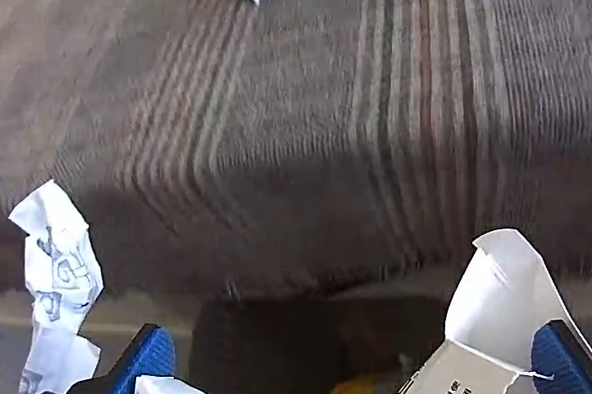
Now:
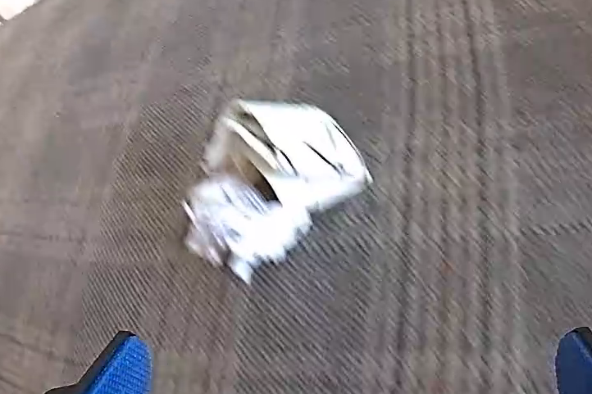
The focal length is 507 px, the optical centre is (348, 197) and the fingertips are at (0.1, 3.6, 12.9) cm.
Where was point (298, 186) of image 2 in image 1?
out of view
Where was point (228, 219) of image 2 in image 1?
out of view
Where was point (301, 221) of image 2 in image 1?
out of view
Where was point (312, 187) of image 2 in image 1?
out of view
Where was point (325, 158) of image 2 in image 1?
out of view
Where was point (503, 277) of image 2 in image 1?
out of view
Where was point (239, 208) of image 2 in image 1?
out of view
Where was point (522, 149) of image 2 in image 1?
out of view
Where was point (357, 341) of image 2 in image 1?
[351, 12]
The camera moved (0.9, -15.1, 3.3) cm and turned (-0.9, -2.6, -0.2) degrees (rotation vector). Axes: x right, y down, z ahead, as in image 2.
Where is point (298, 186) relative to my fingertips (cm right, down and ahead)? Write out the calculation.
Match in image 1: out of view, so can't triangulate
Estimated depth ~ 21.1 cm
Right of the camera = (x - centre x) * depth / focal length = (298 - 348) * 21.1 / 507 = -2.1 cm
Down from the camera = (y - centre y) * depth / focal length = (186 - 197) * 21.1 / 507 = -0.5 cm
From the fingertips = (right, down, depth) - fingertips = (-2.1, -0.5, 21.1) - (0.1, 3.6, 12.9) = (-2.2, -4.1, 8.2) cm
If I closed now, would that point be between the fingertips? no
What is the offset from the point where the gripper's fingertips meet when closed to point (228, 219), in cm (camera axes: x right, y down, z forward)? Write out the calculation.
Match in image 1: out of view, so can't triangulate
Estimated depth ~ 20.5 cm
Right of the camera = (x - centre x) * depth / focal length = (228 - 348) * 20.5 / 507 = -4.9 cm
Down from the camera = (y - centre y) * depth / focal length = (219 - 197) * 20.5 / 507 = 0.9 cm
From the fingertips = (right, down, depth) - fingertips = (-4.9, 0.9, 20.5) - (0.1, 3.6, 12.9) = (-5.0, -2.7, 7.6) cm
If I closed now, would that point be between the fingertips? no
